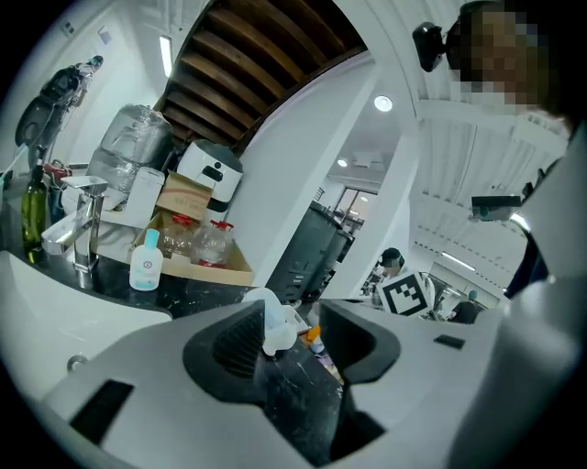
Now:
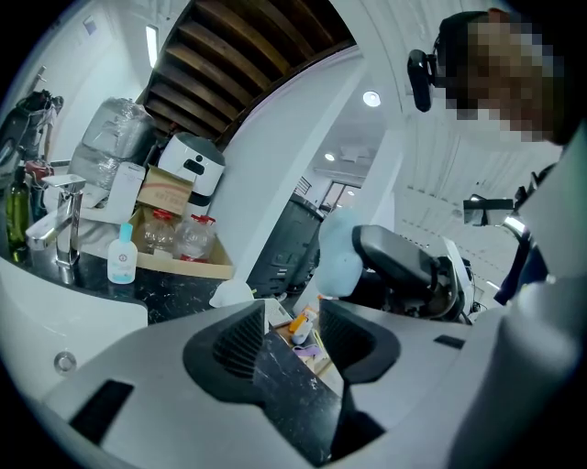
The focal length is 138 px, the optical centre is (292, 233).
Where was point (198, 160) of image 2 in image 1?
[217, 167]
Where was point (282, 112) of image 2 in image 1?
[299, 119]
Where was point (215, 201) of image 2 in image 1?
[233, 207]
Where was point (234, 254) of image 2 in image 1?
[253, 260]
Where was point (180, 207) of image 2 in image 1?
[199, 213]
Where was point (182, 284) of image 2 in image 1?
[207, 291]
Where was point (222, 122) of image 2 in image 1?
[238, 130]
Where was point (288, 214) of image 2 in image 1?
[307, 222]
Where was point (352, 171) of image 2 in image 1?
[365, 177]
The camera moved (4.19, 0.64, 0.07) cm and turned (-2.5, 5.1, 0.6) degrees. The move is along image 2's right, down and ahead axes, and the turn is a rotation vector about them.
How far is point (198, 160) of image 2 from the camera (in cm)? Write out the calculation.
Same point in image 1: (217, 167)
Lens distortion: too large to triangulate
Estimated depth ~ 86.1 cm
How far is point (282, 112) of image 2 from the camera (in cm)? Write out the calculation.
Same point in image 1: (299, 119)
Lens distortion: too large to triangulate
Estimated depth ~ 98.0 cm
